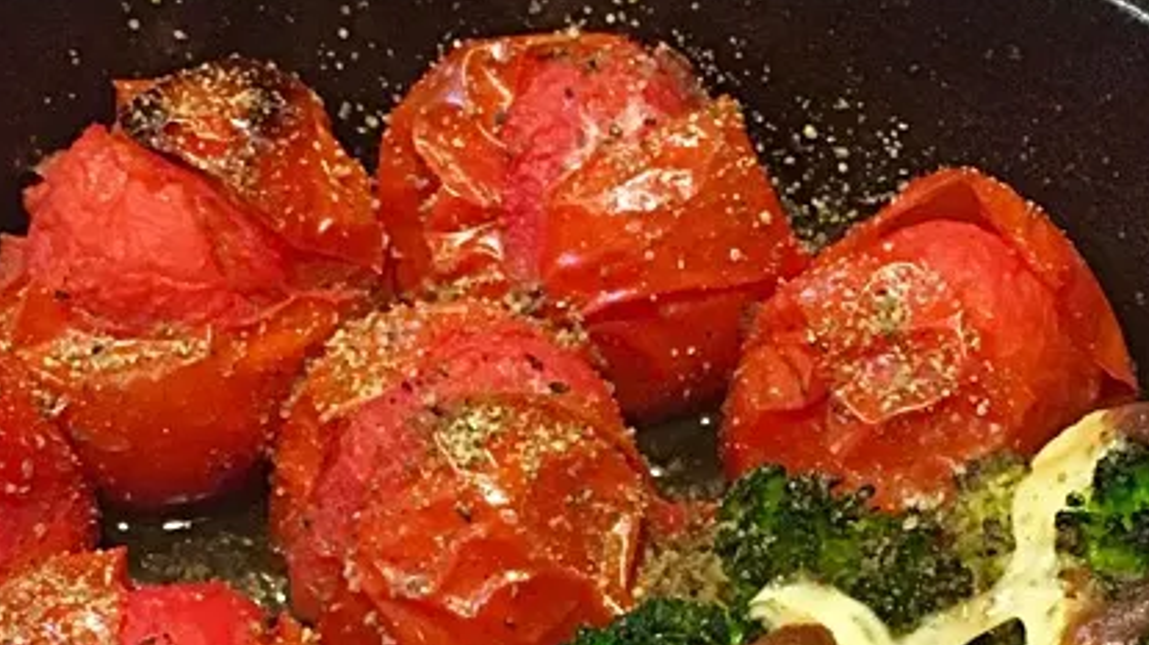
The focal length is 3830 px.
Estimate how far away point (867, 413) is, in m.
0.305
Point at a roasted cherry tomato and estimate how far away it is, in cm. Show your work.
Pixel: (184, 275)
Opposite edges: (89, 469), (283, 76)
Apparent span = sqrt((283 - 89)**2 + (469 - 76)**2) = 438 px
Physical span ~ 3.6 cm
Depth = focal length * physical span / apparent span = 3830 * 3.6 / 438 = 31.5 cm
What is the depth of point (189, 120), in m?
0.310
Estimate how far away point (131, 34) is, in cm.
31.7
